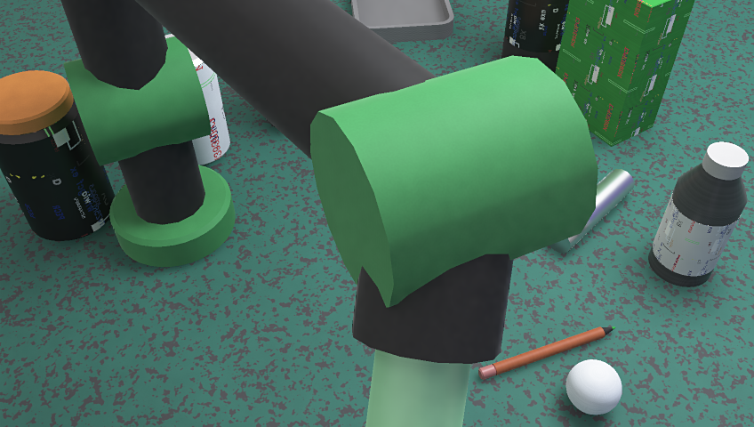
the bottle at pixel <701, 217>–pixel <568, 186> distance: 340 mm
the jar at pixel <51, 157> observed depth: 593 mm
Euclidean distance the ball at pixel <594, 387> to the jar at pixel <51, 157>: 469 mm
the bottle at pixel <701, 217> depth from viewpoint: 561 mm
